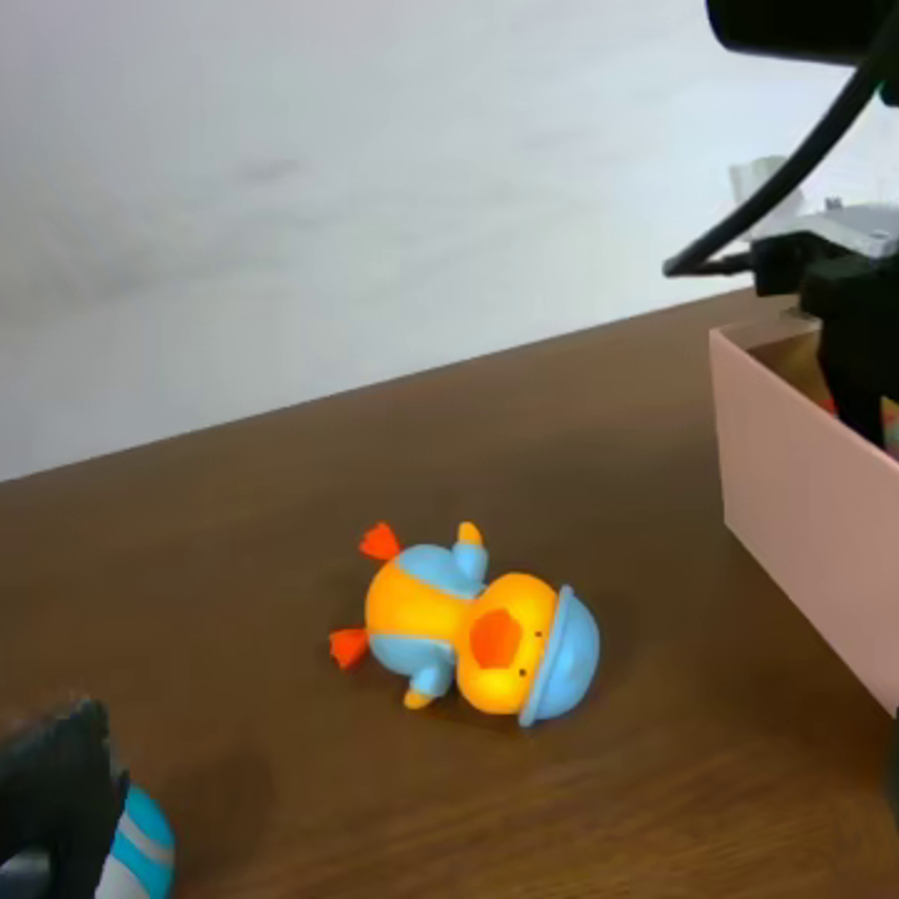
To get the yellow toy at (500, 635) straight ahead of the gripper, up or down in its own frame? The gripper should go down.
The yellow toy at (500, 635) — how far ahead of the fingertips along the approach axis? That'd be 16.2 cm.
